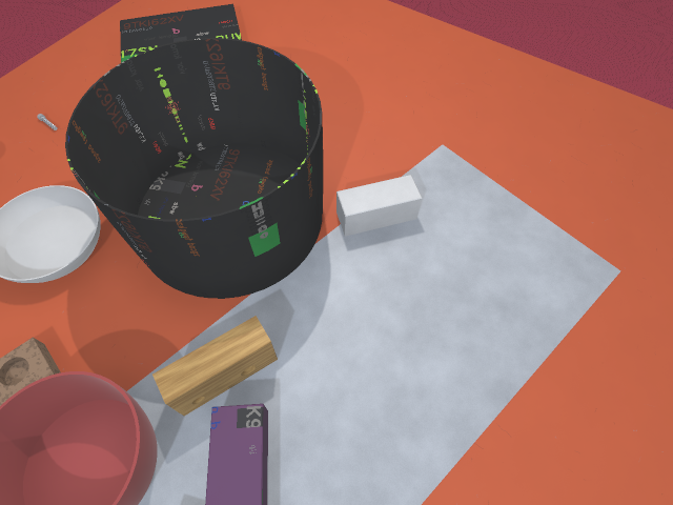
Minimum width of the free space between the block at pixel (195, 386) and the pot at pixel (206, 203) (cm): 4.5 cm
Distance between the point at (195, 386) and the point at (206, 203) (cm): 22.1 cm
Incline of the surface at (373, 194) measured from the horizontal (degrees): 0 deg
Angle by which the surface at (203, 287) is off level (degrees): 88 deg
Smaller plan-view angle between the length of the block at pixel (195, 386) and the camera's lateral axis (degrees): 33 deg
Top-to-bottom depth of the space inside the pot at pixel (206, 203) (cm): 13.8 cm
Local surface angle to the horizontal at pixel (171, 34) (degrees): 0 deg
